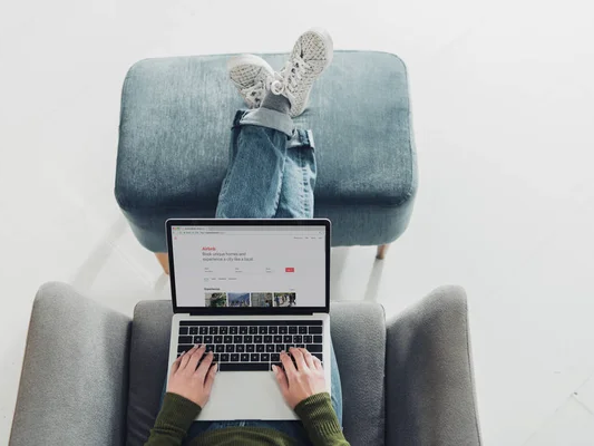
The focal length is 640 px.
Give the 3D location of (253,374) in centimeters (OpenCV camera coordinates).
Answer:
(-8, 29, 123)

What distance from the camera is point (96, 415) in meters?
1.13

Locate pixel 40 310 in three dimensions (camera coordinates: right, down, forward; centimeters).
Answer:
(-45, 15, 114)

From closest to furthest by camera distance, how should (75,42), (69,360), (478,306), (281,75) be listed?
1. (69,360)
2. (281,75)
3. (478,306)
4. (75,42)

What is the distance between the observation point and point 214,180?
1.45m

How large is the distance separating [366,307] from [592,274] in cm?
82

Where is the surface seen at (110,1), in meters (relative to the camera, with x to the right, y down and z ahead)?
(-0.61, -0.72, 2.11)

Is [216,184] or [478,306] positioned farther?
[478,306]

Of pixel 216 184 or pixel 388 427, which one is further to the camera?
pixel 216 184

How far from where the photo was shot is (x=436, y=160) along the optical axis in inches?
75.2

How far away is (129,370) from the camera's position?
1.27 meters

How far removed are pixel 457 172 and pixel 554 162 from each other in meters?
0.29

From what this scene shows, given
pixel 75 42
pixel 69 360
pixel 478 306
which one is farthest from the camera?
pixel 75 42

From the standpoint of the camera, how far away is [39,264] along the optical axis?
1.80 meters

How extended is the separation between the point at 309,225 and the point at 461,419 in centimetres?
42

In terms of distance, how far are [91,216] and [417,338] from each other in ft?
3.53

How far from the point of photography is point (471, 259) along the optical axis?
1798 millimetres

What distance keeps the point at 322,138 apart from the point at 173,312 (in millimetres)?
520

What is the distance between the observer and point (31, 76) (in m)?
2.03

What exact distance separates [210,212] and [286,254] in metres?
0.33

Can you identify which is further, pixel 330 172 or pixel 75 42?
pixel 75 42

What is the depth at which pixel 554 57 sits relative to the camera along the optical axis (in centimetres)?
201

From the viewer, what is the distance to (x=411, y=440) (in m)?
1.13
